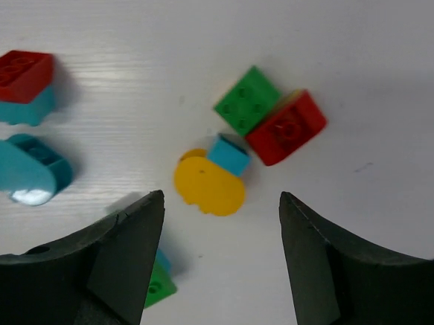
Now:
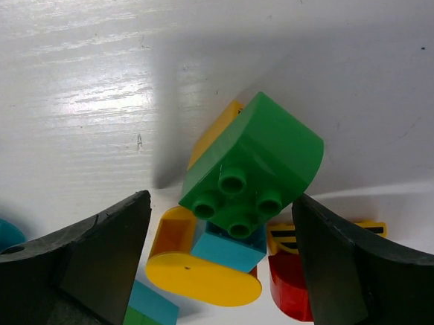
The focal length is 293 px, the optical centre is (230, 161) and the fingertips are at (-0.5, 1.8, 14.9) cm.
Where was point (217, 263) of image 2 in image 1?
[221, 168]
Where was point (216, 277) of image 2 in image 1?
[218, 181]
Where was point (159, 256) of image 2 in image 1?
[186, 161]
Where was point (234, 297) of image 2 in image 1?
[226, 204]
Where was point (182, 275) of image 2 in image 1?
[197, 179]
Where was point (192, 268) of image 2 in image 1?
[204, 171]
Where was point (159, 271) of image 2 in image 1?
[182, 175]
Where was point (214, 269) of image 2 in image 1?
[219, 173]
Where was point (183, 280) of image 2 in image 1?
[196, 184]
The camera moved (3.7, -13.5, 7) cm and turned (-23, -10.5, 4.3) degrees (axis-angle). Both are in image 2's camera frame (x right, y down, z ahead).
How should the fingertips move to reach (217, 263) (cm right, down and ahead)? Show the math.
Same point in image 1: (221, 168)
Lens distortion: small
Corrected for the turn = (221, 168) rotated by (23, 10.5, -4.3) degrees = (273, 42)
Disparity in y = 42 - 263 = -221 px
Pixels from centre = 42 - 161 = -119 px
Depth = (focal length × move down - pixels from centre × move ahead) / disparity = (293 × (-13.5) - (-119) × 7) / (-221) = (-3955.5 - (-833)) / (-221) = -3122.5 / (-221) = 14.1 cm
Right of the camera = (x - centre x) × depth / focal length = (217 - 230) × 14.1 / 293 = -0.6 cm
Down from the camera = (y - centre y) × depth / focal length = (263 - 161) × 14.1 / 293 = 4.9 cm
From the fingertips = (right, down, depth) - fingertips = (-0.6, 4.9, 14.1) - (-0.5, 1.8, 14.9) = (-0.1, 3.1, -0.8) cm
Would the fingertips close on that exact spot? maybe
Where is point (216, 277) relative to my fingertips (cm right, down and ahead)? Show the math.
Same point in image 1: (218, 181)
Lens distortion: small
Corrected for the turn = (218, 181) rotated by (23, 10.5, -4.3) degrees = (270, 58)
Disparity in y = 58 - 277 = -219 px
Pixels from centre = 58 - 161 = -103 px
Depth = (focal length × move down - pixels from centre × move ahead) / disparity = (293 × (-13.5) - (-103) × 7) / (-219) = (-3955.5 - (-721)) / (-219) = -3234.5 / (-219) = 14.8 cm
Right of the camera = (x - centre x) × depth / focal length = (216 - 230) × 14.8 / 293 = -0.7 cm
Down from the camera = (y - centre y) × depth / focal length = (277 - 161) × 14.8 / 293 = 5.9 cm
From the fingertips = (right, down, depth) - fingertips = (-0.7, 5.9, 14.8) - (-0.5, 1.8, 14.9) = (-0.2, 4.1, -0.1) cm
Would the fingertips close on that exact spot? no
